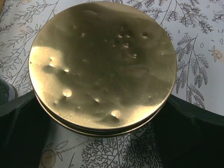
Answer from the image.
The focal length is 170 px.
Input: Would a 20 centimetres slot accommodate the round gold tin near column 101, row 64 widthwise?
Output: Yes.
